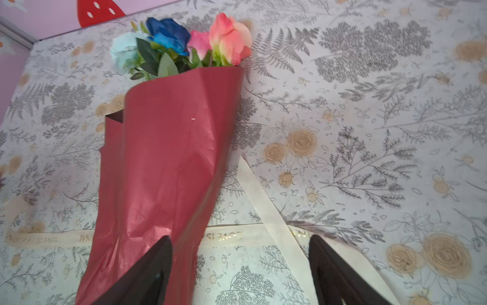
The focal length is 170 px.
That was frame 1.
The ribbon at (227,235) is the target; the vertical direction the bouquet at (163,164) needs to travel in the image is down.
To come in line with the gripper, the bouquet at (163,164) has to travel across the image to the right.
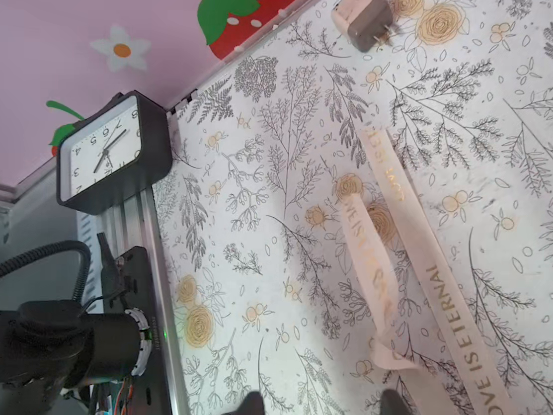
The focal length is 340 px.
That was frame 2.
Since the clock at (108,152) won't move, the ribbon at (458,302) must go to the left in the image to meet it.
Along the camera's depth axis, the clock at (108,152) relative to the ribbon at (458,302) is farther.
